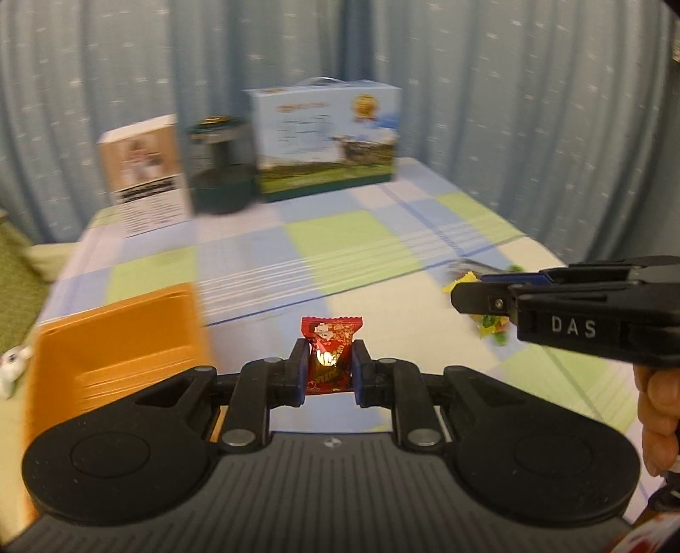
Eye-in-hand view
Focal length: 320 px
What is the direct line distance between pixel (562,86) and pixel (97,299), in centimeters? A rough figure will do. 128 centimeters
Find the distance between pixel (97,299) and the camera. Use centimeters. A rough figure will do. 37 centimeters
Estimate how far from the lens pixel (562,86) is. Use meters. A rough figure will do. 0.68 meters
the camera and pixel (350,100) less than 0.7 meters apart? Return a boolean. True
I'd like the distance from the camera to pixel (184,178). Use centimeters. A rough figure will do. 49 centimeters
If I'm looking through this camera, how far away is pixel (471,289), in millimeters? 170 millimeters
